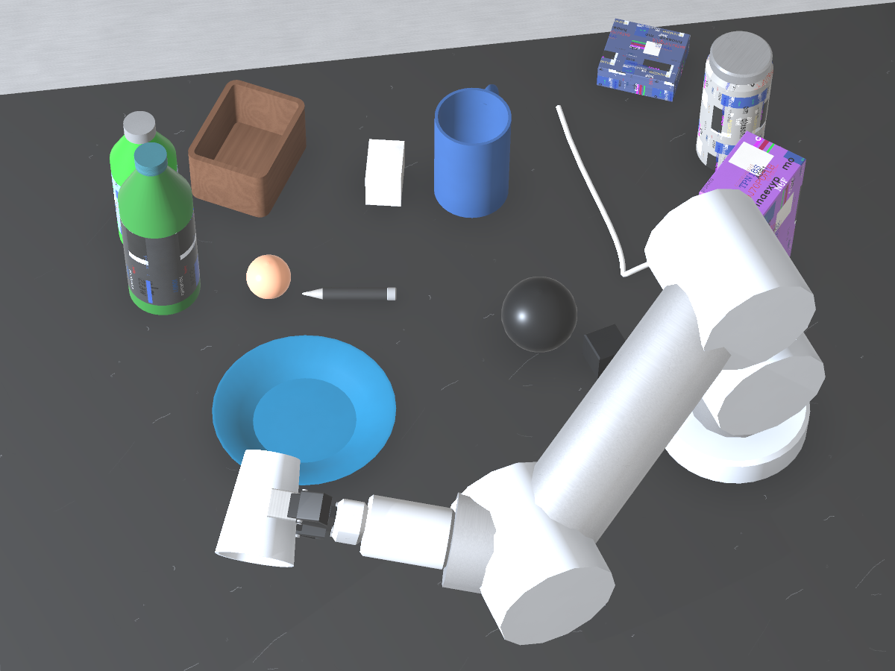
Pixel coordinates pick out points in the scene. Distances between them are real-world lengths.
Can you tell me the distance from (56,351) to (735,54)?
71.1 cm

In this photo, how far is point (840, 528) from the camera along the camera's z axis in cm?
271.1

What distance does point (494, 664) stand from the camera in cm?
262.2

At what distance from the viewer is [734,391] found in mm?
2621

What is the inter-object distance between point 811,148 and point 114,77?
129.3 cm

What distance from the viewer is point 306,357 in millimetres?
2806

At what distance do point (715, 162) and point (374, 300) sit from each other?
0.375 metres

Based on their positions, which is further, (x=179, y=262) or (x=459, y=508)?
(x=179, y=262)

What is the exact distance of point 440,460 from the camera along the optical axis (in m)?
2.752

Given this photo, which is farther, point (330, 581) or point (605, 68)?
point (605, 68)

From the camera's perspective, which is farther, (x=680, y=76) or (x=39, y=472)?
(x=680, y=76)

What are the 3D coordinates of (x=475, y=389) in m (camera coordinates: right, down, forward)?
(0.026, 0.051, 2.801)

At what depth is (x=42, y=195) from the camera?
293.7cm

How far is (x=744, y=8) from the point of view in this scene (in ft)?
13.332

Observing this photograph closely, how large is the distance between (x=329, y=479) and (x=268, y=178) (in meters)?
0.341

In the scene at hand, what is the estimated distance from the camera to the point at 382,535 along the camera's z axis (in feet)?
8.340

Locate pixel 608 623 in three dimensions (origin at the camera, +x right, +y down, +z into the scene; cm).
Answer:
(14.4, 25.7, 264.8)
